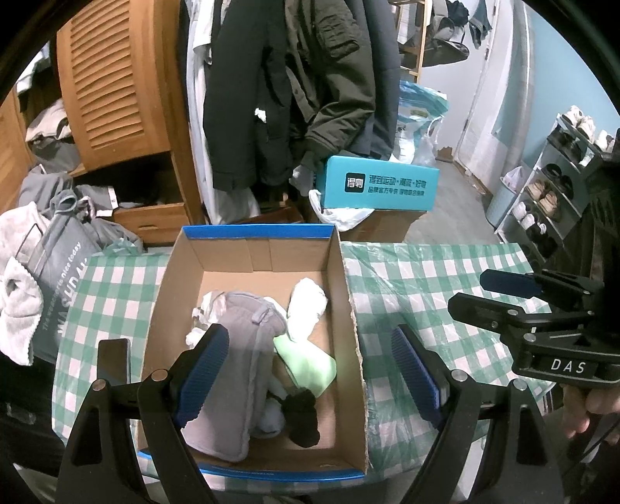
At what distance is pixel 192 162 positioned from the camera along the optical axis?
0.70 meters

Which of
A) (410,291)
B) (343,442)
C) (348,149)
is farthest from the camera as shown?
(348,149)

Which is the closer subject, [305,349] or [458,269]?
[305,349]

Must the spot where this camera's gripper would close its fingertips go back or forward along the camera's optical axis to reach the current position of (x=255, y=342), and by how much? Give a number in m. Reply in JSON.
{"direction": "forward", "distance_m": 0.133}

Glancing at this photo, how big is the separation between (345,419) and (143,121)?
0.80 metres

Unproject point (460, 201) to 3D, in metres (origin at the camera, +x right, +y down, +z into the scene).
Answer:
(1.001, -0.400, 1.303)

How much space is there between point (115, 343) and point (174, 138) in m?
0.58

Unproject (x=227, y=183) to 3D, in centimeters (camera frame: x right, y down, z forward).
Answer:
(-20.8, -19.8, 55.8)

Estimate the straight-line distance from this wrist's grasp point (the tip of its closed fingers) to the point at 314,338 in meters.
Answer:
0.22

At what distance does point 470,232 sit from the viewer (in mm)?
1113

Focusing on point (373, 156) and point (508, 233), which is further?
point (508, 233)

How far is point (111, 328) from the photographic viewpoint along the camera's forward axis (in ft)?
1.02

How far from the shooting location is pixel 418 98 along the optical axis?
481mm

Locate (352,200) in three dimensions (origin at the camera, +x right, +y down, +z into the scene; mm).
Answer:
(112, -157, 591)

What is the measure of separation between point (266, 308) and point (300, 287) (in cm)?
8.2

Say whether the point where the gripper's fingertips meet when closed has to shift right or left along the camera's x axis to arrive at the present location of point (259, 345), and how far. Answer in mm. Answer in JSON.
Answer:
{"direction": "left", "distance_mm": 58}

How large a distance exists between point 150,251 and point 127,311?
629mm

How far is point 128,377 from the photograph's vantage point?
26.7 cm

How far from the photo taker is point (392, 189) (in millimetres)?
591

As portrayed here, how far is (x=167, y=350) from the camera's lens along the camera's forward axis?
9.73 inches

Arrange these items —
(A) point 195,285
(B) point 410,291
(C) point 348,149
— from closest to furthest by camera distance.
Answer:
(A) point 195,285 → (B) point 410,291 → (C) point 348,149

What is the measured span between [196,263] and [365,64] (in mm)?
536

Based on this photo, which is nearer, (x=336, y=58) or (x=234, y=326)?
(x=234, y=326)

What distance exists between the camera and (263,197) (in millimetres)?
901

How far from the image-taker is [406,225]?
0.74 meters

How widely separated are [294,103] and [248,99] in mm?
123

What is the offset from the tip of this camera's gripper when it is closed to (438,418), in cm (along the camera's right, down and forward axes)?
(4.4, 1.7, -7.3)
